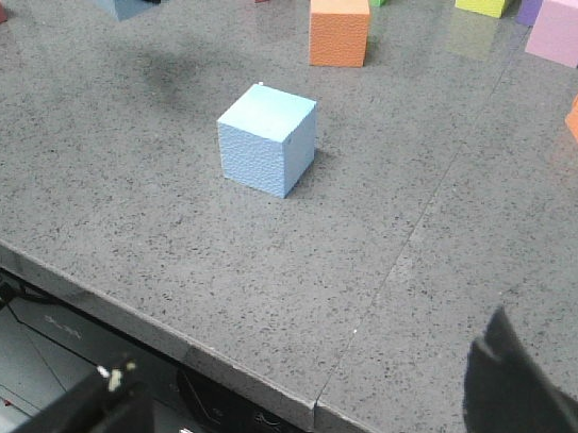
the pale blue foam cube seen at (267, 130) camera distance ... 40cm
Fingers up or down in cam image for the pale blue foam cube seen at (267, 130) ... up
the pale blue foam cube seen at (267, 130) lateral side ... left
